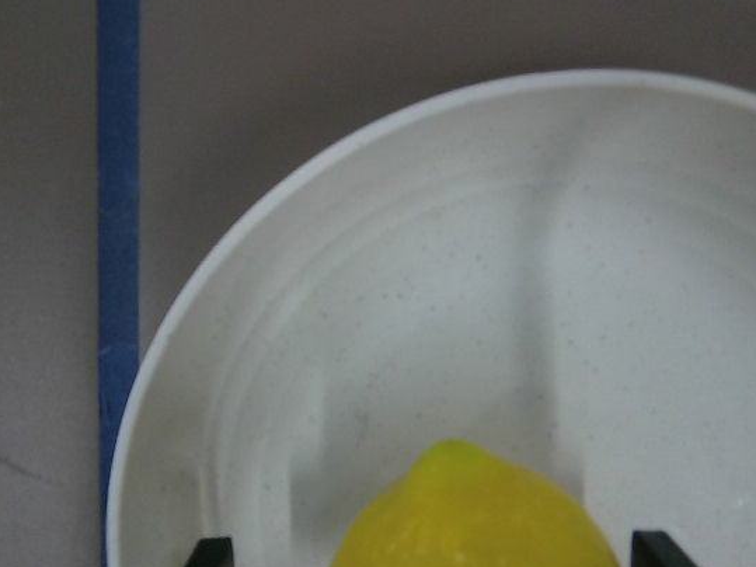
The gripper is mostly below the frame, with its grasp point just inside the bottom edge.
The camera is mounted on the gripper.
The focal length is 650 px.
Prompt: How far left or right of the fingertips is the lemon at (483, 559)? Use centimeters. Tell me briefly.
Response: Should be 0.6 cm right.

